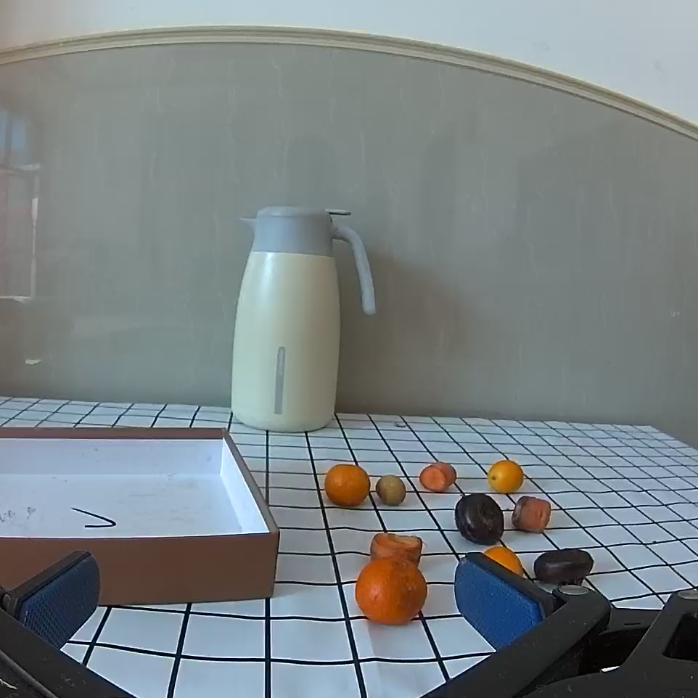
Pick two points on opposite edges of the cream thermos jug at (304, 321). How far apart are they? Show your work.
True span ≈ 26.7 cm
Edges: (295, 430), (314, 208)
Apparent span = √((314 − 295)² + (430 − 208)²) = 223 px
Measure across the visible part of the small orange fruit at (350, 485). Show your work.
True span ≈ 3.8 cm
Edges: (324, 485), (369, 485)
Apparent span = 369 − 324 = 45 px
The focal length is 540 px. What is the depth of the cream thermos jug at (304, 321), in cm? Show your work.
Distance from the camera = focal length × true span / apparent span = 540 × 26.7 / 223 = 64.7 cm
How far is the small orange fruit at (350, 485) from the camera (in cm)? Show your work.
Distance from the camera = focal length × true span / apparent span = 540 × 3.8 / 45 = 45.6 cm
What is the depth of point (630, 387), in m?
0.781
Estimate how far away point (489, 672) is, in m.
0.069
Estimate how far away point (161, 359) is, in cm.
76.3
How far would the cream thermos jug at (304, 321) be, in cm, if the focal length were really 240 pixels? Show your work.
Distance from the camera = focal length × true span / apparent span = 240 × 26.7 / 223 = 28.7 cm
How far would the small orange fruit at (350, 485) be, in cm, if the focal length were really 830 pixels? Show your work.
Distance from the camera = focal length × true span / apparent span = 830 × 3.8 / 45 = 70.1 cm
